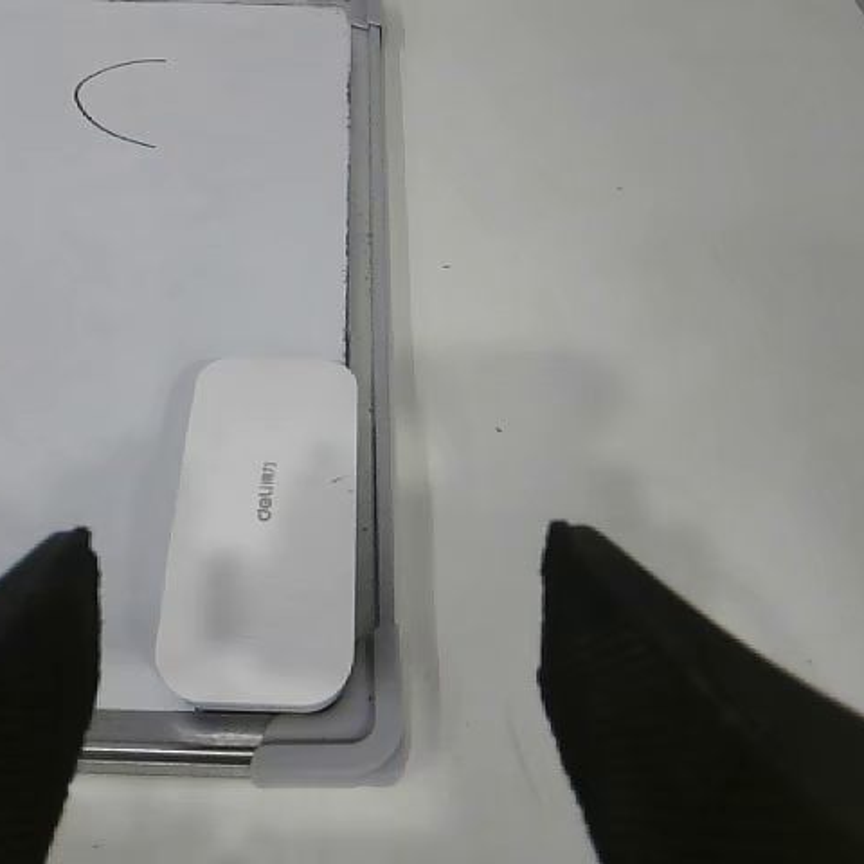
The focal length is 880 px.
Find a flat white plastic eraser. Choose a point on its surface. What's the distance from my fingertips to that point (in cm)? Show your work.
Where the fingertips would meet: at (317, 584), depth ≈ 12.1 cm
Flat white plastic eraser: at (263, 535), depth ≈ 28.5 cm
Forward = object depth − fingertip depth = 28.5 − 12.1 = 16.4 cm
Right of the fingertips ≈ -1.9 cm
Down from the fingertips ≈ 1.9 cm
Straight-line distance = √(forward² + right² + down²) = √(16.4² + (-1.9)² + 1.9²) = 16.6 cm
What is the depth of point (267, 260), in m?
0.402
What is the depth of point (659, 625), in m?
0.090
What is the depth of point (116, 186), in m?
0.435
